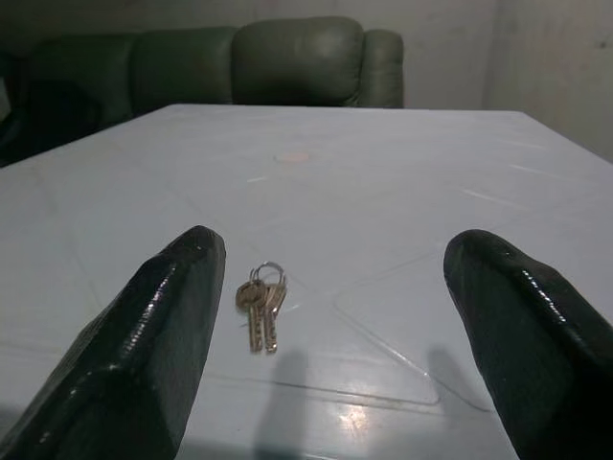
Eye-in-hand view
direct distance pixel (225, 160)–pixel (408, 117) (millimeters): 445
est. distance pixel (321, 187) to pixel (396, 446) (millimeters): 284
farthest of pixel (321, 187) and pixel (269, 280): pixel (321, 187)
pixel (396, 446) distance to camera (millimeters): 150
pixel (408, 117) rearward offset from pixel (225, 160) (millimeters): 287
